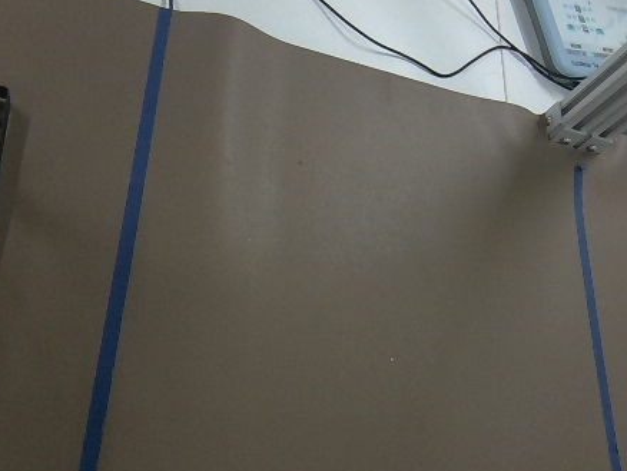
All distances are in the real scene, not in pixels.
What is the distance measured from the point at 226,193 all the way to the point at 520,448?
297 mm

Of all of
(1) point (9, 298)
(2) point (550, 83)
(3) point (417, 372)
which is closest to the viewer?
(1) point (9, 298)

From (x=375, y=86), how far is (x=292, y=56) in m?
0.078

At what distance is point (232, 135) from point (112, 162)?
0.094m

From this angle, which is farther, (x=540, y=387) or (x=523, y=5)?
(x=523, y=5)

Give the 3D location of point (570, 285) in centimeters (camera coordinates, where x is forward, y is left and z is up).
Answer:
(58.0, -22.9, -4.5)

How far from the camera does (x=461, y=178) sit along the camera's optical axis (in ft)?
1.924

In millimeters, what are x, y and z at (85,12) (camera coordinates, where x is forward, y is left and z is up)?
(529, 174, 171)

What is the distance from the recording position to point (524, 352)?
1.752 feet

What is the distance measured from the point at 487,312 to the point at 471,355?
4.2 cm

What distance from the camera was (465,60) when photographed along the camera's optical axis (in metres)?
0.810

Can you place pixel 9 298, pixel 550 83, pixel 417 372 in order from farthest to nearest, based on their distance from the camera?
pixel 550 83 > pixel 417 372 > pixel 9 298

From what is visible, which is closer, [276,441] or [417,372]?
[276,441]

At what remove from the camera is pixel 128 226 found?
46.7 cm

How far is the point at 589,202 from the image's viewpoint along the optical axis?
628 millimetres

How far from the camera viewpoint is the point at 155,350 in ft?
1.440

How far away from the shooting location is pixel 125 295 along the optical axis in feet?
1.468

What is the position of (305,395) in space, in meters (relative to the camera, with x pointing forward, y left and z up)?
(0.459, 0.005, -0.112)

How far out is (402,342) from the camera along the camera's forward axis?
501mm

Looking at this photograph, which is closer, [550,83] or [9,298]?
[9,298]

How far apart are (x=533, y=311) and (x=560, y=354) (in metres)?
0.042

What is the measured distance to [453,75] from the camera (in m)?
0.791

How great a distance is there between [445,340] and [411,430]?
79 millimetres
